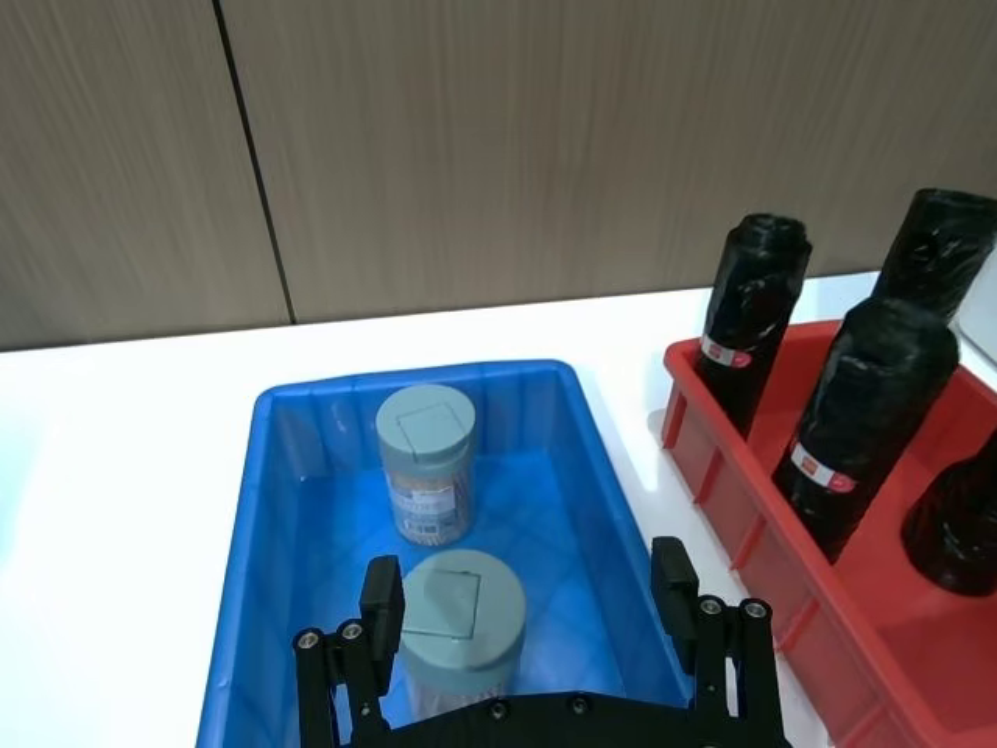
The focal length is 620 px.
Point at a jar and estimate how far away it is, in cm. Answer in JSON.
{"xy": [424, 424], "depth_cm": 29.8}
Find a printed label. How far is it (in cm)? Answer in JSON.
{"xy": [804, 460], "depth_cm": 27.5}
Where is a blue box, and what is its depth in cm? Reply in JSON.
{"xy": [552, 515], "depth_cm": 35.5}
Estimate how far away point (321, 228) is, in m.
0.45
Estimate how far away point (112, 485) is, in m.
0.37
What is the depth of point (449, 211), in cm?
45.9
